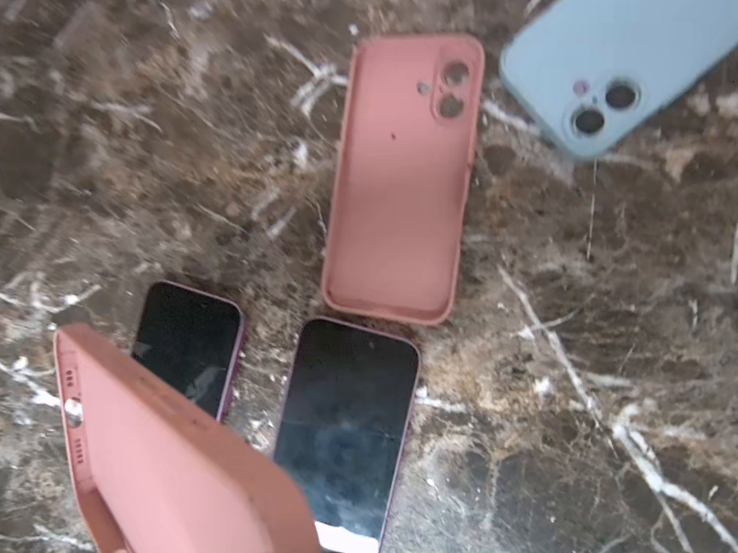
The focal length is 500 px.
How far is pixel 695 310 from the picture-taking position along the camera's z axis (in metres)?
0.270

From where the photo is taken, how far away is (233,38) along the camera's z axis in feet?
1.052

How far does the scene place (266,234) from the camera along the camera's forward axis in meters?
0.304

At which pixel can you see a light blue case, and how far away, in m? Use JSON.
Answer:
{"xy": [671, 1], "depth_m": 0.279}

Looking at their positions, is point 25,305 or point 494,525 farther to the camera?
point 25,305

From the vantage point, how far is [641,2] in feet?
0.922

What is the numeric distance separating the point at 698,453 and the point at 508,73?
0.203 metres

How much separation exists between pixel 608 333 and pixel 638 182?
0.074 meters

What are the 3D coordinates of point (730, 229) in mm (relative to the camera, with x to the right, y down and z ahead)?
(174, -21, 273)

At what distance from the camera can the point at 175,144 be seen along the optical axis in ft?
1.049

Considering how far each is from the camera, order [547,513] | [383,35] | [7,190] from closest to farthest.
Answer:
[547,513] < [383,35] < [7,190]

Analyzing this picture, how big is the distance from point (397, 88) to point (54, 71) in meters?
0.249

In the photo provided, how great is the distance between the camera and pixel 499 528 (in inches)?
10.64

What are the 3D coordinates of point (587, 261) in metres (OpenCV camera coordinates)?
(0.111, -0.006, 0.279)

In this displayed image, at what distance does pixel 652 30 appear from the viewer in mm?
279

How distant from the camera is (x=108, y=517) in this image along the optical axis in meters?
0.174

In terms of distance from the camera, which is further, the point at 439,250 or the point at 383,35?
the point at 383,35

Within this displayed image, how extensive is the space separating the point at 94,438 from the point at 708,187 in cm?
30.2
